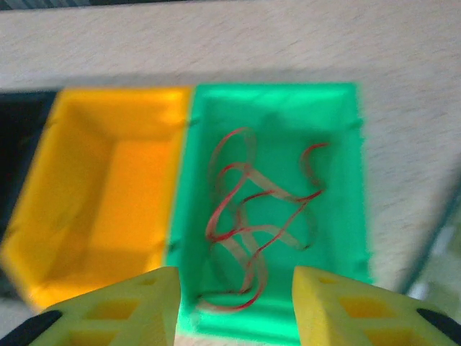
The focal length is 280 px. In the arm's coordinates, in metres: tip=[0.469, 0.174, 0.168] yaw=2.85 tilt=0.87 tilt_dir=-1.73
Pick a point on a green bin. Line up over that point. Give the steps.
Green bin: at (346, 143)
Where the gripper would land: (264, 288)
Offset right in the picture ≈ 0.062 m
Offset up in the picture ≈ 0.086 m
Picture right, in the arm's axes = (cos(yaw), sin(yaw)) = (cos(2.85), sin(2.85)) = (-0.958, 0.287)
Picture up, in the arm's axes = (-sin(yaw), cos(yaw)) = (-0.287, -0.958)
Move = offset right × picture right + offset up × picture up = 0.062 × (-0.958, 0.287) + 0.086 × (-0.287, -0.958) = (-0.084, -0.065) m
Target = tip + move = (0.469, 0.174) + (-0.084, -0.065) = (0.385, 0.109) m
Distance to move = √((-0.084)² + (-0.065)²) = 0.106 m
Lined up before moving (within 0.02 m)? 0.106 ≥ 0.02, so no
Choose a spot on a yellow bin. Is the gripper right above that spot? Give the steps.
Yellow bin: at (109, 188)
Where the gripper would land: (264, 288)
Offset right in the picture ≈ -0.152 m
Offset up in the picture ≈ 0.096 m
Picture right, in the arm's axes = (cos(yaw), sin(yaw)) = (cos(2.85), sin(2.85)) = (-0.958, 0.287)
Picture up, in the arm's axes = (-sin(yaw), cos(yaw)) = (-0.287, -0.958)
Move = offset right × picture right + offset up × picture up = -0.152 × (-0.958, 0.287) + 0.096 × (-0.287, -0.958) = (0.118, -0.136) m
Target = tip + move = (0.469, 0.174) + (0.118, -0.136) = (0.587, 0.038) m
Distance to move = √(0.118² + (-0.136)²) = 0.180 m
Lined up (within 0.02 m)? 0.180 ≥ 0.02, so no
